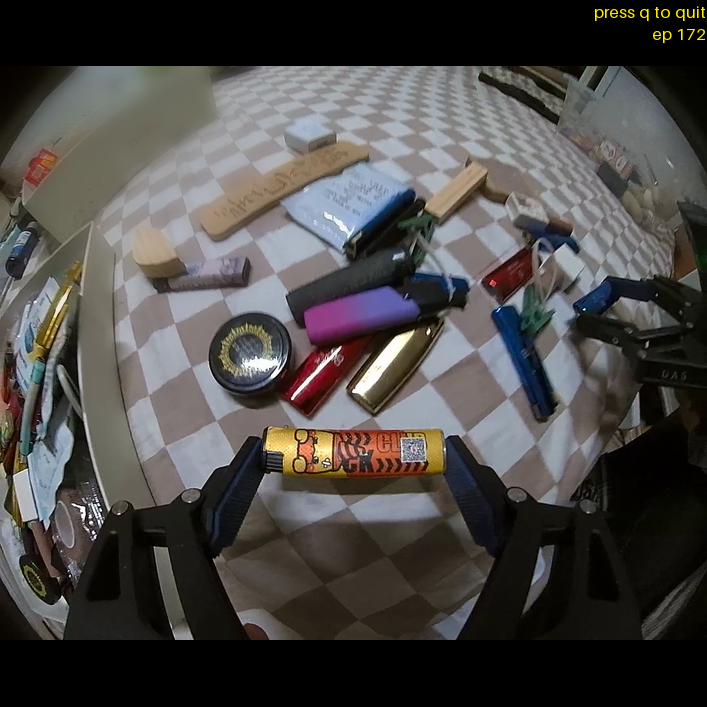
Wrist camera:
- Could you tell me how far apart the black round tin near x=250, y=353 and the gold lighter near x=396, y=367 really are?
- 88 mm
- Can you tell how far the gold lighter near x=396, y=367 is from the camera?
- 166 mm
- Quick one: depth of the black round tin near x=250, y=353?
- 149 mm
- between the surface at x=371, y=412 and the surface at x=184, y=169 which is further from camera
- the surface at x=184, y=169
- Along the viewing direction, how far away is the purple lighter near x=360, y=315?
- 162 mm
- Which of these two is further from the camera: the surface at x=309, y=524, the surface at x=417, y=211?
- the surface at x=417, y=211
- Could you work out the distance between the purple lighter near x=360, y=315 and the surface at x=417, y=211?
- 122 mm
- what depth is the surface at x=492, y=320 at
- 190 mm
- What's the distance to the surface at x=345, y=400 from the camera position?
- 169 mm
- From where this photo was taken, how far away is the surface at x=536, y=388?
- 168 mm
